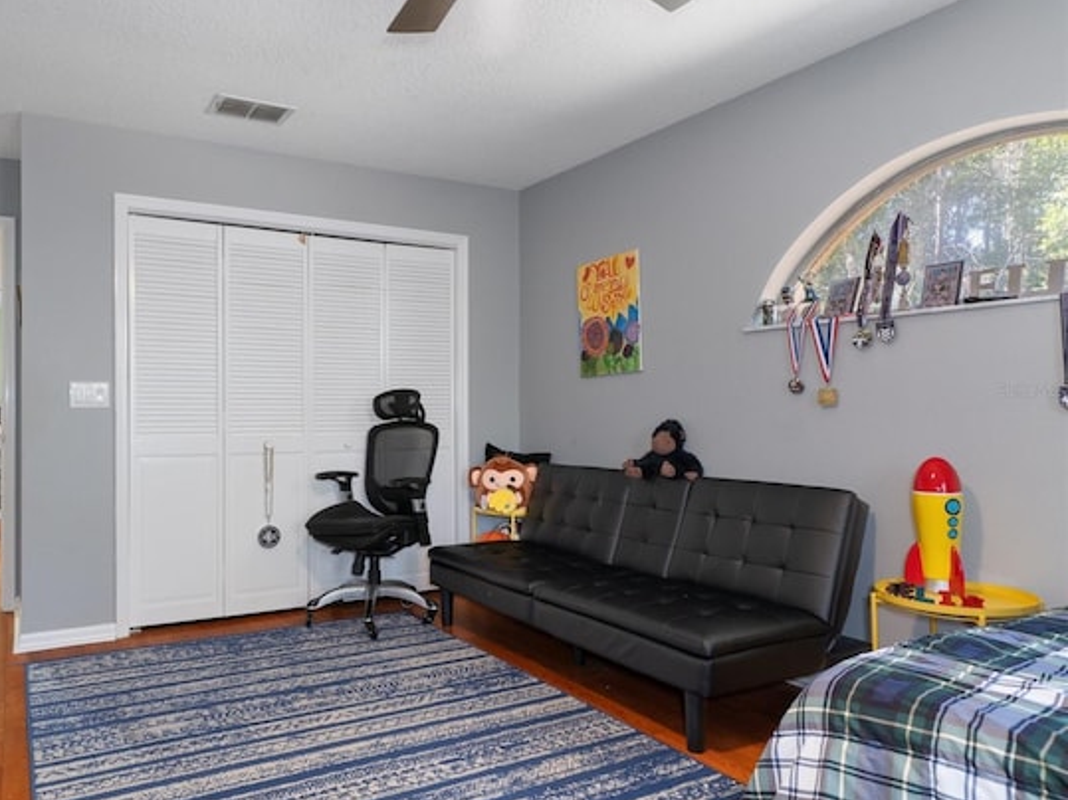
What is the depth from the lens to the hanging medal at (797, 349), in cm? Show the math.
Edge pixels: (799, 305), (793, 395)
Actual size parallel to the image plane: about 37.2 cm
Size in the image = sqrt((799 - 793)^2 + (395 - 305)^2) = 90 px
Focal length: about 760 px
Depth = focal length * actual size / size in the image = 760 * 37.2 / 90 = 314.1 cm
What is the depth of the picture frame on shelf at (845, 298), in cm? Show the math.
Edge pixels: (843, 278), (843, 316)
Actual size parallel to the image plane: about 15.1 cm
Size in the image = 316 - 278 = 38 px
Depth = focal length * actual size / size in the image = 760 * 15.1 / 38 = 302.0 cm
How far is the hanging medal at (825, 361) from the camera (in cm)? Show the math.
Edge pixels: (824, 317), (824, 408)
Actual size parallel to the image plane: about 36.3 cm
Size in the image = 408 - 317 = 91 px
Depth = focal length * actual size / size in the image = 760 * 36.3 / 91 = 303.2 cm
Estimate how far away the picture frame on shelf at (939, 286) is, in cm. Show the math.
Edge pixels: (941, 262), (941, 307)
Actual size parallel to the image plane: about 15.8 cm
Size in the image = 307 - 262 = 45 px
Depth = focal length * actual size / size in the image = 760 * 15.8 / 45 = 266.8 cm
